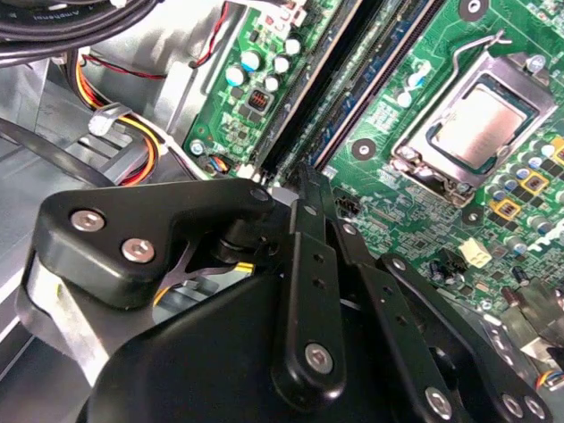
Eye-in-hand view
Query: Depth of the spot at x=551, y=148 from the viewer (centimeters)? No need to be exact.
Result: 17 centimeters.
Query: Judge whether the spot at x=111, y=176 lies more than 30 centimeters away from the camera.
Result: No.
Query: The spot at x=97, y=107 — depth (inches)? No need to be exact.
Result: 6 inches.
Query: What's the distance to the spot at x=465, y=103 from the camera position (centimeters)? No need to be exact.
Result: 16 centimeters.
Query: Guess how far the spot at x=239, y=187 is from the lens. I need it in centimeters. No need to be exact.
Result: 12 centimeters.
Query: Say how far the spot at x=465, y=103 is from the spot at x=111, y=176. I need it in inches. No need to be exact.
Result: 6 inches.
